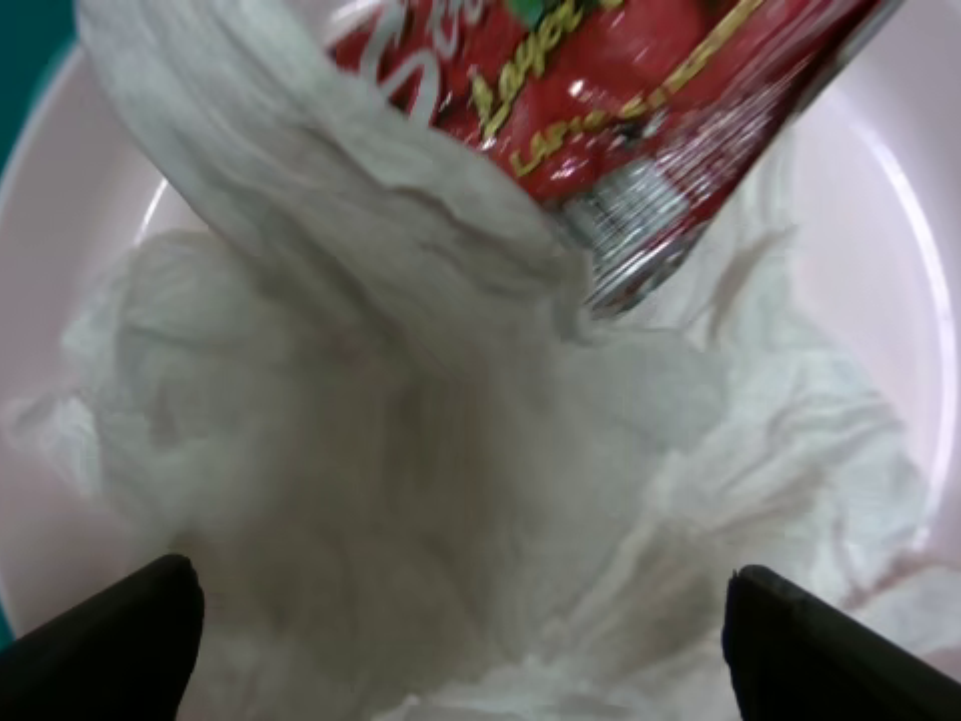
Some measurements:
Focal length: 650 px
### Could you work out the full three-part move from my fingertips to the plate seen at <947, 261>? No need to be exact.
Right by 4 inches, up by 1 inch, forward by 2 inches.

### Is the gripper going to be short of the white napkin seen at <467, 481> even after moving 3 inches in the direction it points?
No.

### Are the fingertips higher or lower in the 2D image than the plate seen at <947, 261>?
In the 2D image, the fingertips appear lower than the plate seen at <947, 261>.

